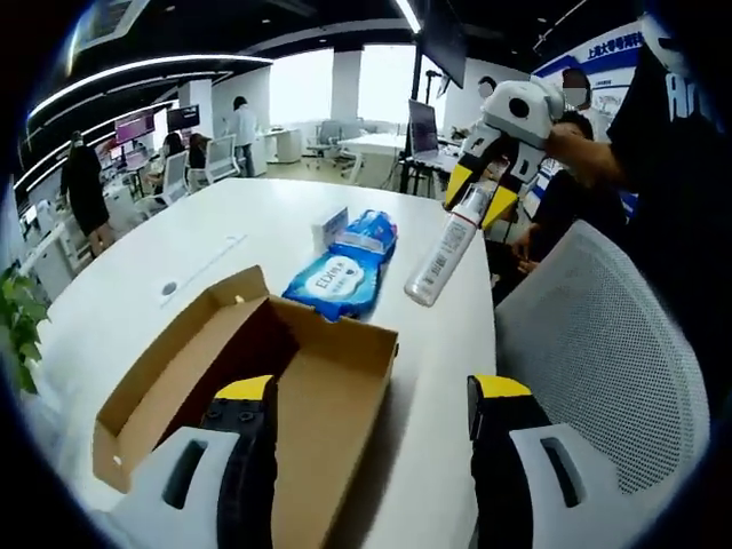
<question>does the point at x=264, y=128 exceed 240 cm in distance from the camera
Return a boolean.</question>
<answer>true</answer>
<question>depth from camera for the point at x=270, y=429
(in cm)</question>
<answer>7.0 cm</answer>
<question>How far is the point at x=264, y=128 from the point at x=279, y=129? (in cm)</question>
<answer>65.3 cm</answer>
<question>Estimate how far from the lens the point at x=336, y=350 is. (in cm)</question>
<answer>27.6 cm</answer>
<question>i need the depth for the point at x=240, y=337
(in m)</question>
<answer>0.214 m</answer>
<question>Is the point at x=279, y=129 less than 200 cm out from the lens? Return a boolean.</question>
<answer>false</answer>
